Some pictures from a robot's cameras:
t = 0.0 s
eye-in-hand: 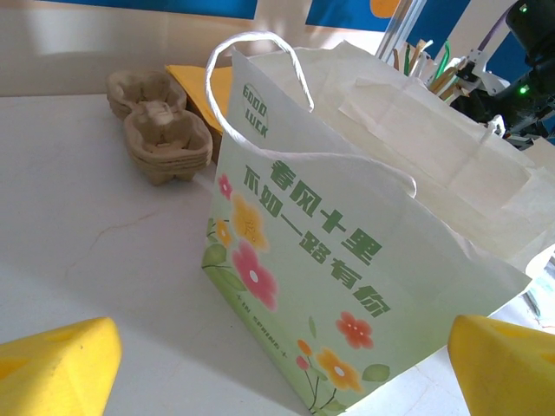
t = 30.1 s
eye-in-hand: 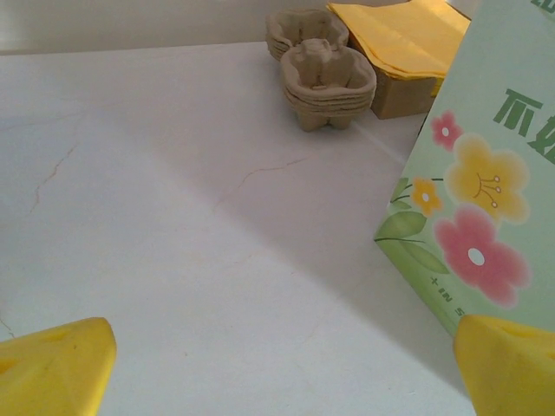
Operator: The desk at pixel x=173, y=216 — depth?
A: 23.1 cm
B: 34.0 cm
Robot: B
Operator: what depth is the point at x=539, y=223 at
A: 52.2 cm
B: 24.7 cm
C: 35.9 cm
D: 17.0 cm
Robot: D
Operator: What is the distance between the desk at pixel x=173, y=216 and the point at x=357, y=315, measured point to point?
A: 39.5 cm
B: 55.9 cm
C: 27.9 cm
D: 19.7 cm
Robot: D
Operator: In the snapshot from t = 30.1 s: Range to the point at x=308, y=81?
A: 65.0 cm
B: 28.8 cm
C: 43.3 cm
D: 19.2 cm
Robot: C
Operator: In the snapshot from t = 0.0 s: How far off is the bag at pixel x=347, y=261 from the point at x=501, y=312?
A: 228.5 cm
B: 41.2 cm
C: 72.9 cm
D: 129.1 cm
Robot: B
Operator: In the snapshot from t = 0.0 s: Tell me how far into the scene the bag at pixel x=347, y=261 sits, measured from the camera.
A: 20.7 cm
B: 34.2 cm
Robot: A
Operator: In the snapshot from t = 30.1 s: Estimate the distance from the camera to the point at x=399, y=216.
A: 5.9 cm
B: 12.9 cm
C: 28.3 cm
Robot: C
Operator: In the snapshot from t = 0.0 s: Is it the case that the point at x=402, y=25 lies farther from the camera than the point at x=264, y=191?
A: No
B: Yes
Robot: B
